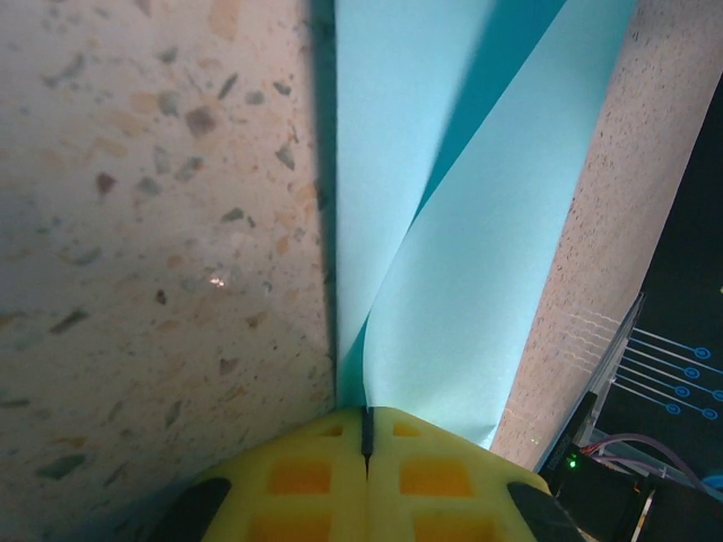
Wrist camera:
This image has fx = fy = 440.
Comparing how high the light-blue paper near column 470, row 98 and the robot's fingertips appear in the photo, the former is higher.
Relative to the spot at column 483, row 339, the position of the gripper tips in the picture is lower.
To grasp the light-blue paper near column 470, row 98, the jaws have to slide right.
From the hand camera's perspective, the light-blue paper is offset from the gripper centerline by 6.4 cm up.
